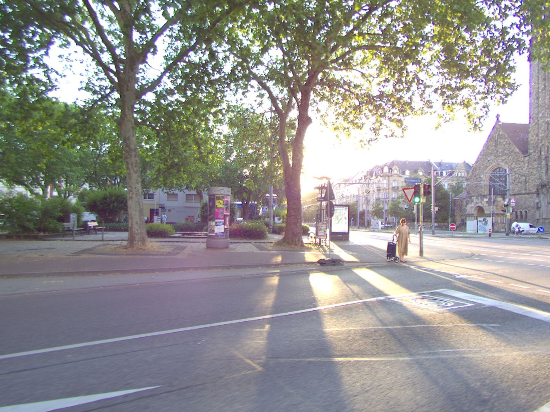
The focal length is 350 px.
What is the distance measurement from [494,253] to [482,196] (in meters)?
59.8

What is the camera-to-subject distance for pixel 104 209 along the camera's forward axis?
102 feet

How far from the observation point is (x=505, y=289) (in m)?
7.55

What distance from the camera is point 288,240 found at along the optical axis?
1827 centimetres

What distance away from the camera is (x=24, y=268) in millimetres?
9494

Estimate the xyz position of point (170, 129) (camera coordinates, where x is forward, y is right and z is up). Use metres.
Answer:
(19.14, -5.75, 4.05)

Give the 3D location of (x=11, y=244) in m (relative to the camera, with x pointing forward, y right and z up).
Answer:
(14.90, -11.56, -1.60)

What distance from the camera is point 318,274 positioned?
962 cm

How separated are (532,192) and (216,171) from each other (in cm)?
5398

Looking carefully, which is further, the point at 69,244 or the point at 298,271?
the point at 69,244

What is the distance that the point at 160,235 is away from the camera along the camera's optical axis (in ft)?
70.0

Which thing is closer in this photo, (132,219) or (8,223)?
(132,219)

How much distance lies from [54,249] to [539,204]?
70430 millimetres

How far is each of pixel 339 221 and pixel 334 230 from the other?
2.25 feet

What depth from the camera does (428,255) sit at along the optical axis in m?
15.5

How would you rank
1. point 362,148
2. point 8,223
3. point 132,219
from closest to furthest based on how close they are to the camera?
1. point 132,219
2. point 8,223
3. point 362,148

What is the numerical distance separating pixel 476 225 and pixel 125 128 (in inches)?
1906

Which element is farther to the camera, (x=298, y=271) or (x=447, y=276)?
(x=298, y=271)

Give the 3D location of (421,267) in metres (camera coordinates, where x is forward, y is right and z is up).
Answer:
(11.41, 4.63, -1.87)

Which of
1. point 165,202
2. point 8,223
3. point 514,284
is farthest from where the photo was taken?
point 165,202

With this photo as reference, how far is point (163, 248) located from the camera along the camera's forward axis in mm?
14215

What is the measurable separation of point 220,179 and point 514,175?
5313 centimetres

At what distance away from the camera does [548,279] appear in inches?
354
